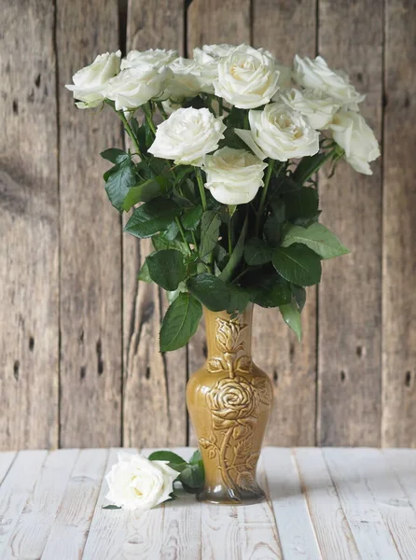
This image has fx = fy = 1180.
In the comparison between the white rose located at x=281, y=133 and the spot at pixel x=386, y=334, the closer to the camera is the white rose located at x=281, y=133.
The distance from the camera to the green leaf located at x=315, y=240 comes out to 1.36 m.
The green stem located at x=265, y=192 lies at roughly 1.37 m from the camera.
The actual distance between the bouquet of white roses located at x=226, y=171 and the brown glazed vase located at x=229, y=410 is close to 0.29 m.
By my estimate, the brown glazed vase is 1.39 m from the camera.
